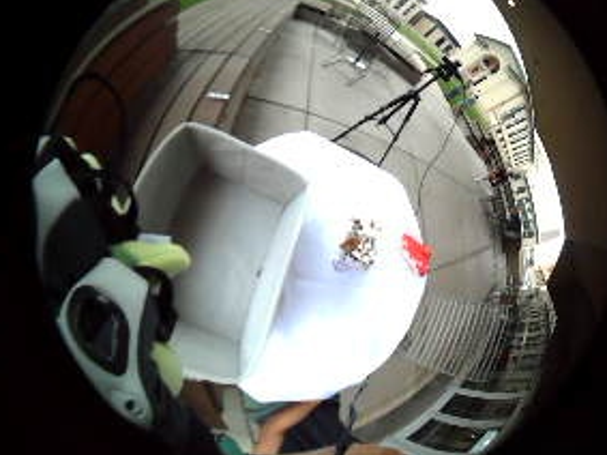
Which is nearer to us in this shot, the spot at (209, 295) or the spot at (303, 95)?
The spot at (209, 295)

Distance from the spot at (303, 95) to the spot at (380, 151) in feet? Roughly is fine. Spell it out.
Three feet

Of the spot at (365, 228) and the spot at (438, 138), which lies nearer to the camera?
The spot at (365, 228)

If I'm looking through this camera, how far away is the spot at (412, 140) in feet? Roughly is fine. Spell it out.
Six feet

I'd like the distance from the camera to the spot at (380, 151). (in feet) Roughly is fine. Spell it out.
Five feet

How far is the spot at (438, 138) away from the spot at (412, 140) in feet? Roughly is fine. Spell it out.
Four feet

